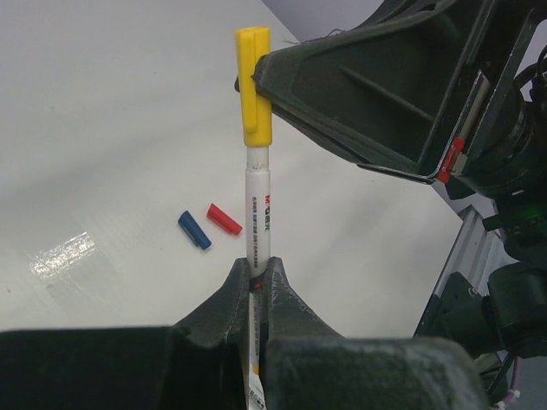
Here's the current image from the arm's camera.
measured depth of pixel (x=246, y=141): 0.123 m.
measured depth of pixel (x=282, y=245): 0.380 m.
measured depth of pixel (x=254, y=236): 0.129 m.
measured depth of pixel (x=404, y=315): 0.418 m.
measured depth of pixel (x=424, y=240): 0.522 m.
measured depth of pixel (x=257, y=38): 0.114 m.
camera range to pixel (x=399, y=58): 0.138 m.
